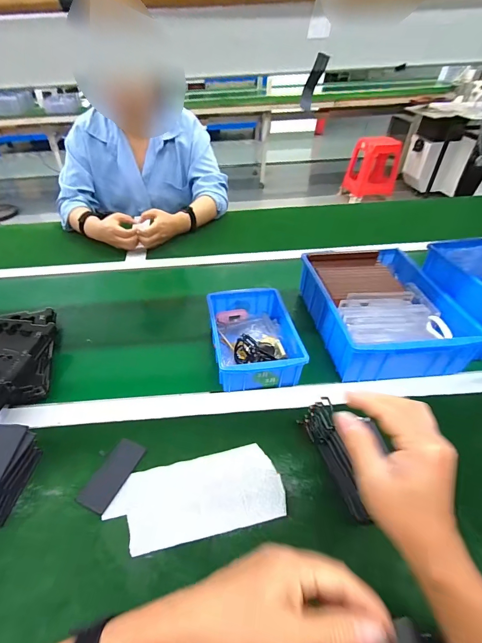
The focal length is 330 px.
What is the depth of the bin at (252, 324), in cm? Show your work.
Endpoints: (258, 288), (257, 389)
True span ~ 17.5 cm
Span in pixels = sqrt((258 - 257)**2 + (389 - 288)**2) = 101 px
Depth = focal length * true span / span in pixels = 330 * 17.5 / 101 = 57.2 cm
